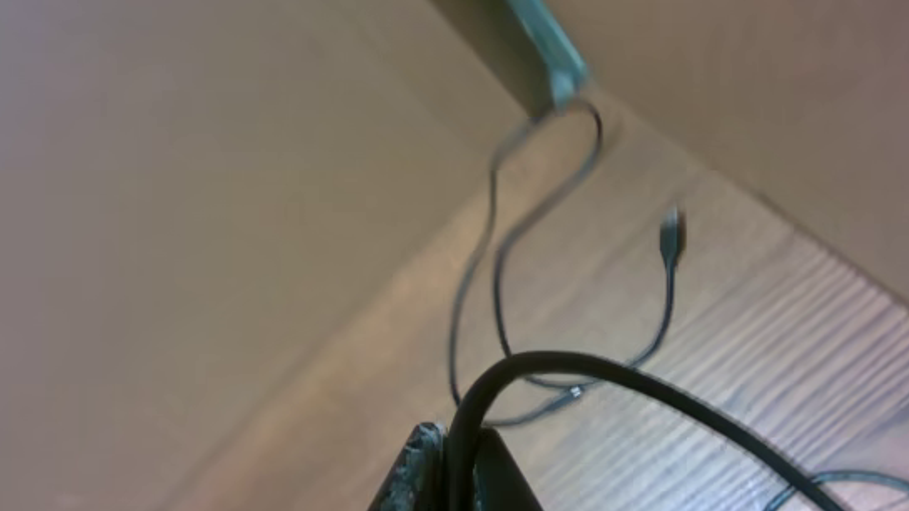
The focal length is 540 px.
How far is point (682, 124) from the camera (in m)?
0.411
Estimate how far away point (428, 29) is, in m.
0.441
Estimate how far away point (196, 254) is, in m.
0.484
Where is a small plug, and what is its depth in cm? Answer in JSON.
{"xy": [670, 231], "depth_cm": 44.1}
